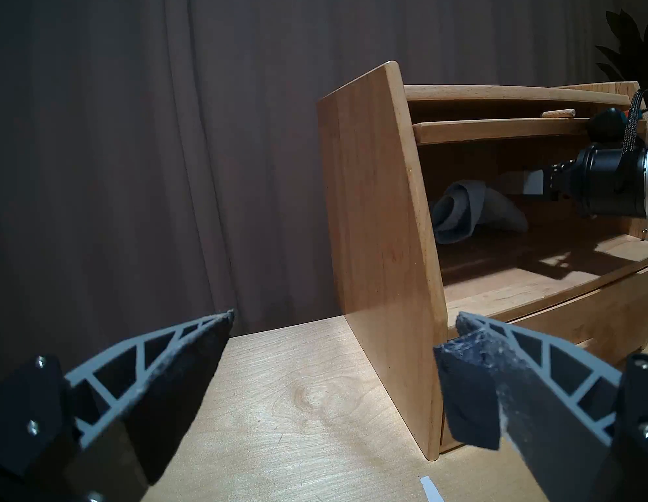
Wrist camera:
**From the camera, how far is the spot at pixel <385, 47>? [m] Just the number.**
0.993

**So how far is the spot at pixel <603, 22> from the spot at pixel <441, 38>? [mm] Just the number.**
925

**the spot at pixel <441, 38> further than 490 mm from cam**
yes

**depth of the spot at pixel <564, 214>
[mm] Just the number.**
493

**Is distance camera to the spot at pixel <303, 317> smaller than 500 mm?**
no

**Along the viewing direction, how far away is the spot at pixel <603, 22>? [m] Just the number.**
1.056

